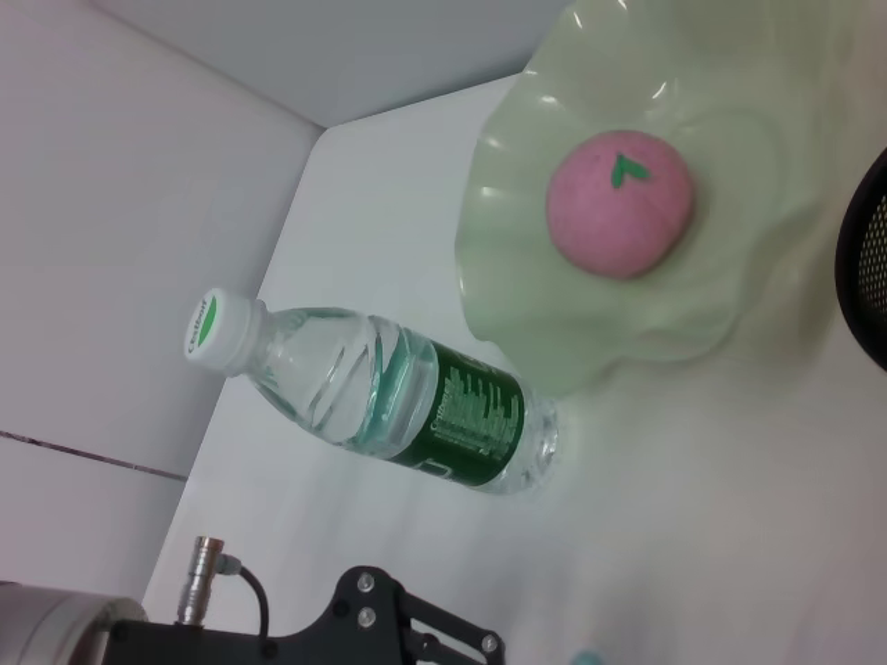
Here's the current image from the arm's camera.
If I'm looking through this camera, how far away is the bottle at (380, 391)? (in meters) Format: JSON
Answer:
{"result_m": 0.35}
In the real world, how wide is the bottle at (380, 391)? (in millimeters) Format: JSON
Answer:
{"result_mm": 58}
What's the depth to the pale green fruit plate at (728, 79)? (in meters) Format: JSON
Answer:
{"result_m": 0.40}
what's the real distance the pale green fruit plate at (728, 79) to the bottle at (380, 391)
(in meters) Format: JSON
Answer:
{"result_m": 0.22}
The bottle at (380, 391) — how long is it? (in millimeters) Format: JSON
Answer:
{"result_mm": 179}
